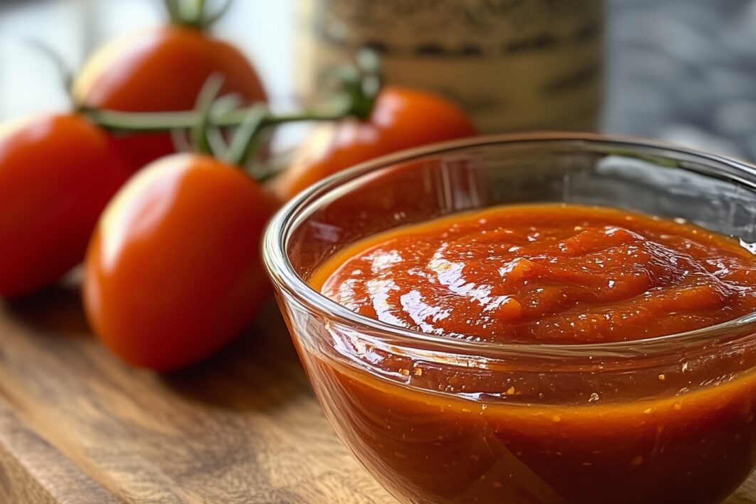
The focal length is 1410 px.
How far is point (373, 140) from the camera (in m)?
0.433
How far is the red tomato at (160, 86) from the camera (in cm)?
47.0
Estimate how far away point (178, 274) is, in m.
0.386
